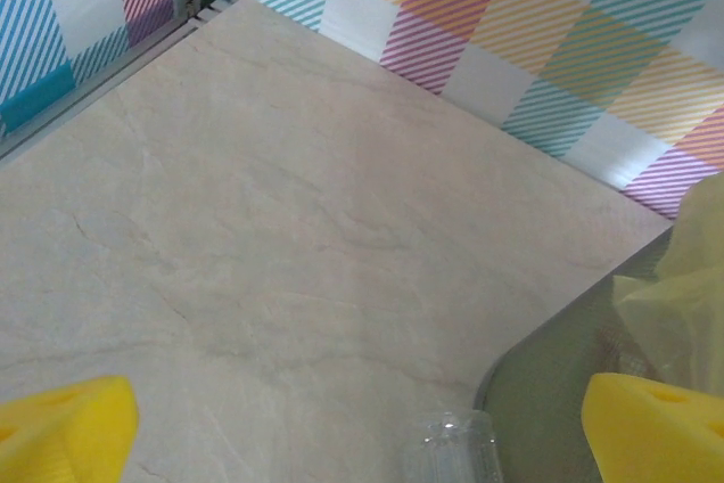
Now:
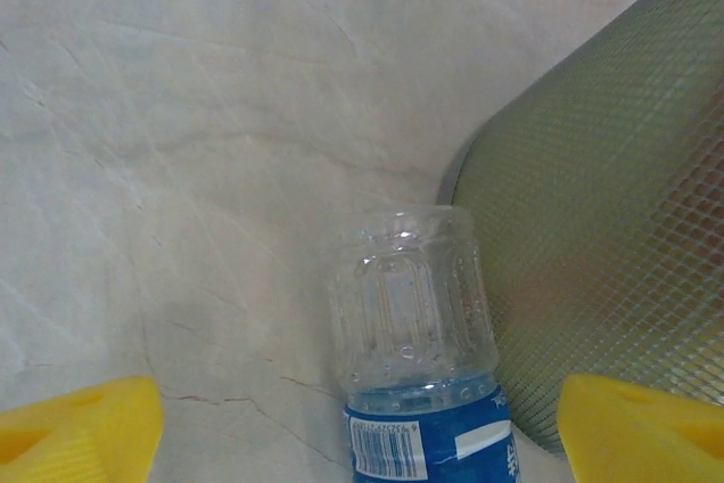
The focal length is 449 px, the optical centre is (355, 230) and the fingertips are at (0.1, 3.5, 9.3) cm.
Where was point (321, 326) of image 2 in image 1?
out of view
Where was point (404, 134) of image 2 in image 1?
[452, 359]
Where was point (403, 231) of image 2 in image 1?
[448, 423]
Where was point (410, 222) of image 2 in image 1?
[452, 418]
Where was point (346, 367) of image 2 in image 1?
out of view
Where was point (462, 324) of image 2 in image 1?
out of view
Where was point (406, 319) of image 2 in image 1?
[450, 479]
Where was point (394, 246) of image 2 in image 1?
[443, 433]
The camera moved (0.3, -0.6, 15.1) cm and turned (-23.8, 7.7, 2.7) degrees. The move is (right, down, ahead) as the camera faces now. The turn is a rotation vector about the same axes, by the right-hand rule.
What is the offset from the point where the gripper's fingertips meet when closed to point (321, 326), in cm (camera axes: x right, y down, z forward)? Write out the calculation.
Match in image 1: out of view, so can't triangulate
Estimated depth ≈ 20.3 cm
Right of the camera = (x - centre x) * depth / focal length = (321 - 355) * 20.3 / 449 = -1.5 cm
Down from the camera = (y - centre y) * depth / focal length = (326 - 230) * 20.3 / 449 = 4.3 cm
Offset = (right, down, depth) - fingertips = (-1.5, 4.3, 20.3) - (0.1, 3.5, 9.3) = (-1.6, 0.8, 11.0) cm
If I closed now, would that point be between the fingertips? no
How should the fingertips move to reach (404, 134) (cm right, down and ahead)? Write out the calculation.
Match in image 1: (452, 359)
Lens distortion: small
Corrected for the turn = (452, 359) rotated by (23.8, -7.7, -2.7) degrees = (389, 165)
Parallax in y = 165 - 134 = 31 px
Pixels from centre = 165 - 230 = -65 px
Depth = (focal length * move down - pixels from centre * move ahead) / parallax = (449 * (-0.6) - (-65) * 15.1) / 31 = (-269.4 - (-981.5)) / 31 = 712.1 / 31 = 23.0 cm
Right of the camera = (x - centre x) * depth / focal length = (404 - 355) * 23.0 / 449 = 2.5 cm
Down from the camera = (y - centre y) * depth / focal length = (134 - 230) * 23.0 / 449 = -4.9 cm
Offset = (right, down, depth) - fingertips = (2.5, -4.9, 23.0) - (0.1, 3.5, 9.3) = (2.4, -8.4, 13.7) cm
If I closed now, would that point be between the fingertips? no
